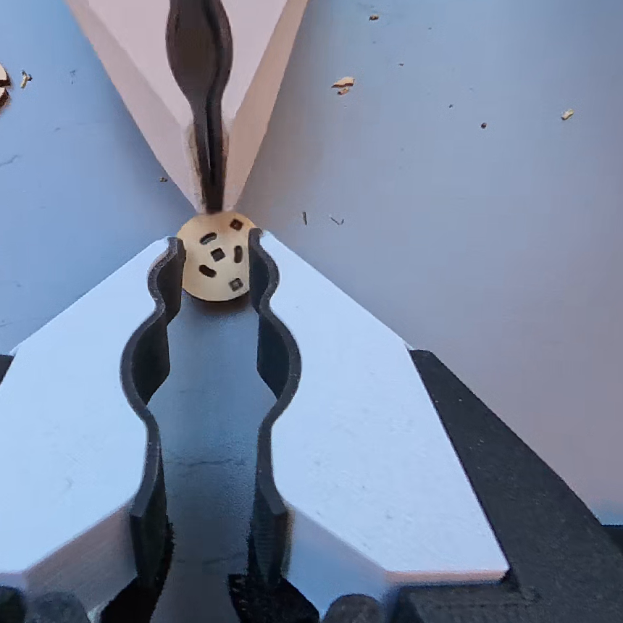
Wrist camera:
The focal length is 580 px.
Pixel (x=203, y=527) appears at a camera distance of 0.141 m.
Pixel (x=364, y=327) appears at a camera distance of 0.104 m.
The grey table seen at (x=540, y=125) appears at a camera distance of 0.183 m.
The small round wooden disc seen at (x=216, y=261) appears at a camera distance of 0.154 m.
